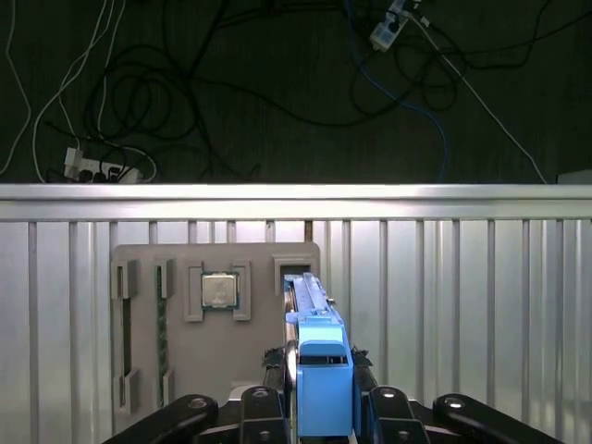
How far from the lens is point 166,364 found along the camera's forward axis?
0.356 m

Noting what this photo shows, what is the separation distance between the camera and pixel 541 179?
1277 millimetres

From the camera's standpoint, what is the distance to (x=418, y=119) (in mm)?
1241

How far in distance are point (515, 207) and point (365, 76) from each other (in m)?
0.961

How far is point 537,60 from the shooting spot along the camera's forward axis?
4.142ft

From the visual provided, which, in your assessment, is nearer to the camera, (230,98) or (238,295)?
(238,295)

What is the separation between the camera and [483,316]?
39.2cm

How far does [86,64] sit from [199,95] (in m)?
0.373

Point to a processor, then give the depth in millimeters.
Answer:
(218, 291), 353 millimeters

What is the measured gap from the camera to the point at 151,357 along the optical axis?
0.359m

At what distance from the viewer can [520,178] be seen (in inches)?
50.11

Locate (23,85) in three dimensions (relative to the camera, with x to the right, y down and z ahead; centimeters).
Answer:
(-87.1, -45.1, 115.6)

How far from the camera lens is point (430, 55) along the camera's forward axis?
1.237 metres

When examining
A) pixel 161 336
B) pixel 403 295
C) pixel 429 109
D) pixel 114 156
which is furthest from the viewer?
pixel 429 109

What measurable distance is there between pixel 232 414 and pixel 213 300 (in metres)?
0.256

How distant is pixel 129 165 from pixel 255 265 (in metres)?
0.975

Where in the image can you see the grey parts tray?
[213, 361]

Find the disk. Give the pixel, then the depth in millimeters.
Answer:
[321,388], 133 millimeters

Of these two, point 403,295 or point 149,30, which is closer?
point 403,295

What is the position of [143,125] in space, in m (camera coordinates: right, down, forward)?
(-0.491, -0.327, 1.172)
